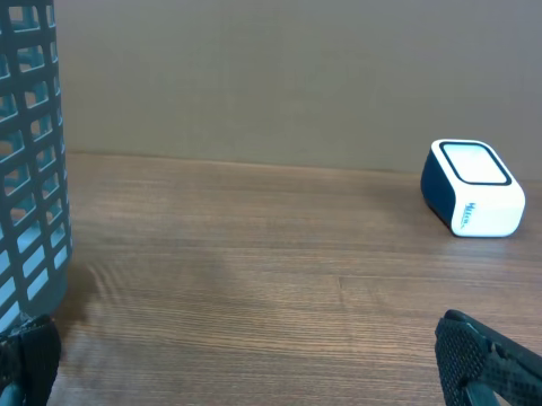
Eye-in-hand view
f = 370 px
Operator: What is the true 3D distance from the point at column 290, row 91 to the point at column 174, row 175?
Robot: about 22.6 centimetres
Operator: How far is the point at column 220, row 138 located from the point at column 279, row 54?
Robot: about 16.4 centimetres
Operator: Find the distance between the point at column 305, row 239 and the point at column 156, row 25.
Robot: about 38.2 centimetres
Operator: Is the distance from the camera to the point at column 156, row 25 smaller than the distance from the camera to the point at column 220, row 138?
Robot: yes
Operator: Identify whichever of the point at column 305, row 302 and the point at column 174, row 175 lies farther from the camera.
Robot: the point at column 174, row 175
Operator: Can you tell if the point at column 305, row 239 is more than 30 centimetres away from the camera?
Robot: yes
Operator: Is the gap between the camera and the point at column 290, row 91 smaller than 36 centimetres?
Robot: no
